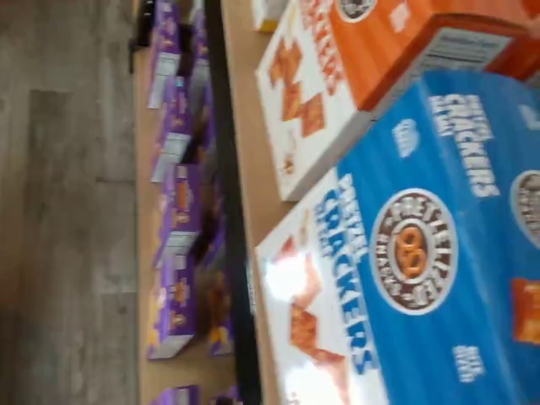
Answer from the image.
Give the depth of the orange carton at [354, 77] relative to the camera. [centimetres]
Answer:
That's 32.8 cm.
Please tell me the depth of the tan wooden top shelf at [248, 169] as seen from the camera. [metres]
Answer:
About 0.441 m.
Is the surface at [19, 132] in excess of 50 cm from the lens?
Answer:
yes
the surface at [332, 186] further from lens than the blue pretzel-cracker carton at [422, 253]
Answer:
yes
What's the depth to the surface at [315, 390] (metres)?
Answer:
It's roughly 0.311 m from the lens.
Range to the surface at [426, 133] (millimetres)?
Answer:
227 mm, roughly.
